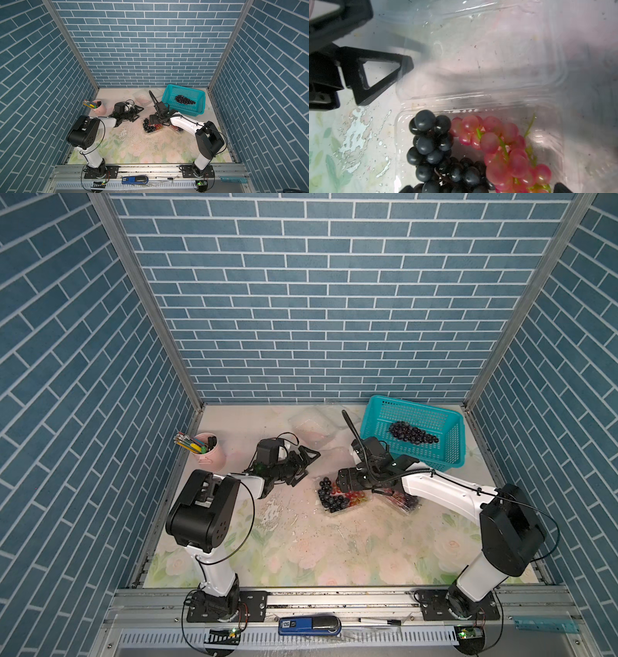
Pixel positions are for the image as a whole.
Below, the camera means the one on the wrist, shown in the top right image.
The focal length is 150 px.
* **farther target (the spot at (532, 129), the spot at (488, 3)):** spot at (488, 3)
* **range to the spot at (366, 94) (mm):** 184
* **distance from camera to the spot at (575, 176) (mm):** 144
* **the spot at (473, 128) camera distance (mm):** 147
